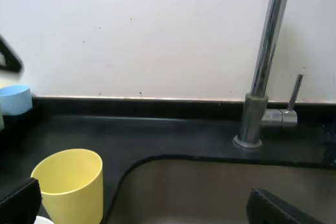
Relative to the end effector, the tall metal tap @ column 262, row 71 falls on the right.
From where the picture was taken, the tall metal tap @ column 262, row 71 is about 0.342m away.
